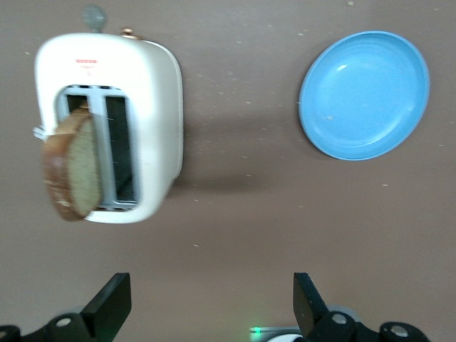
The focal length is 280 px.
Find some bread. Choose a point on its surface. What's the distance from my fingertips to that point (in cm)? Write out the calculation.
Where the fingertips would meet: pixel (213, 278), depth ~ 16.4 cm
Bread: pixel (70, 159), depth ~ 25.5 cm
Ahead = object depth - fingertip depth = 25.5 - 16.4 = 9.1 cm
Right of the fingertips ~ -13.9 cm
Down from the fingertips ~ -7.5 cm
Total distance = sqrt(ahead**2 + right**2 + down**2) = sqrt(9.1**2 + (-13.9)**2 + (-7.5)**2) = 18.2 cm
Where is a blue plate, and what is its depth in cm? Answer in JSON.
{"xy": [363, 97], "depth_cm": 44.7}
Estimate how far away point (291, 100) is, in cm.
45.5
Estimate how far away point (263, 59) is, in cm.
43.1
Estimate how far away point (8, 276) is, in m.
0.580
